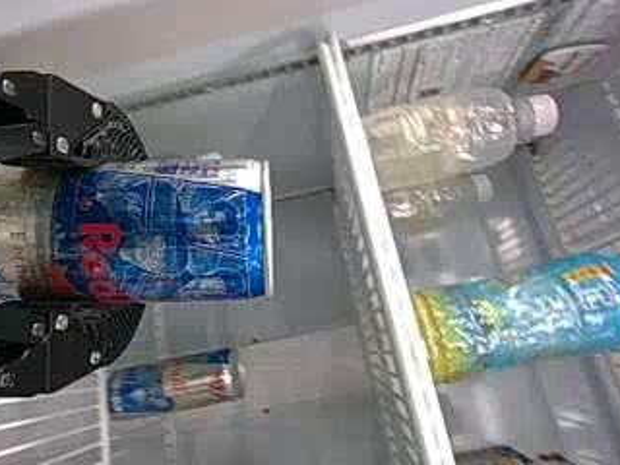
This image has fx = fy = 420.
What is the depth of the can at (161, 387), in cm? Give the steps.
Real size ≈ 13.5 cm
Opposite edges: (109, 398), (242, 372)
Size in the image = √((242 − 109)² + (398 − 372)²) = 136 px
Depth = focal length × real size / size in the image = 420 × 13.5 / 136 = 41.7 cm
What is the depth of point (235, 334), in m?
0.592
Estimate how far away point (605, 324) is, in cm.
26.1
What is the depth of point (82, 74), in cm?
30.8
